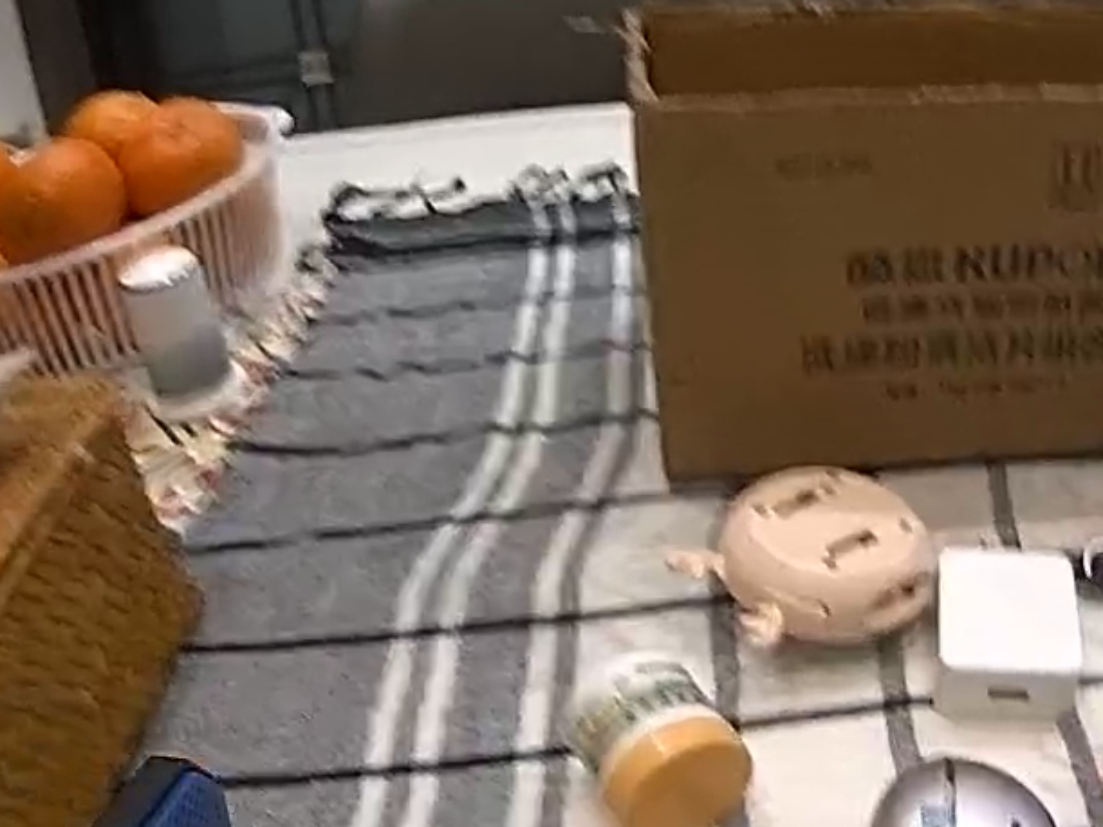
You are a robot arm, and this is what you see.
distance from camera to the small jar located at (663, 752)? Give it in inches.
Its depth is about 10.8 in.
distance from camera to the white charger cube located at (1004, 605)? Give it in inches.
Its depth is about 13.1 in.
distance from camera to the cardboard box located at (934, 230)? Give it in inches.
Its depth is about 14.2 in.
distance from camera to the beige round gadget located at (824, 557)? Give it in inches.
Its depth is about 13.3 in.
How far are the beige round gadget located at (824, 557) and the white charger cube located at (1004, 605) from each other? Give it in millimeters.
It comes to 59 mm.
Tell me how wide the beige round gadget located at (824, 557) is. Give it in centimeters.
roughly 6.6 cm
